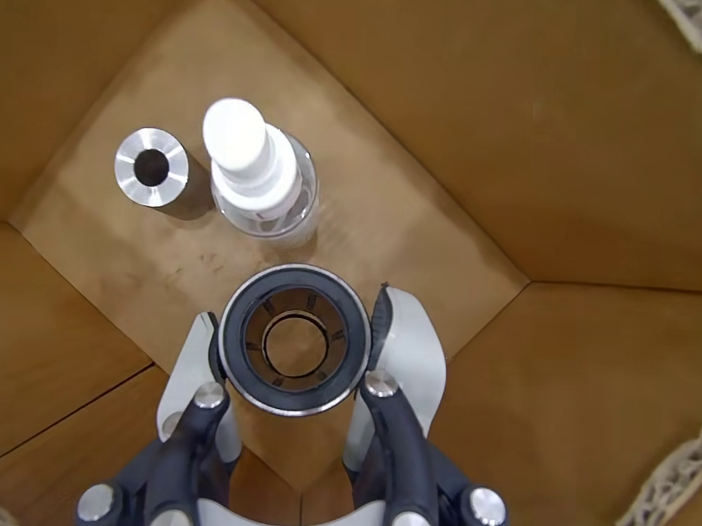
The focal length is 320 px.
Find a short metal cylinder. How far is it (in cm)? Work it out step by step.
Position in the image: (174, 173)
Opposite edges: (151, 128), (151, 207)
Apparent size = 207 - 128 = 79 px
Real size ≈ 3.9 cm
Distance from the camera = focal length × real size / apparent size = 320 × 3.9 / 79 = 15.8 cm
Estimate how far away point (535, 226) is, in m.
0.158
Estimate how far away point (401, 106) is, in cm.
16.7
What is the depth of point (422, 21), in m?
0.113
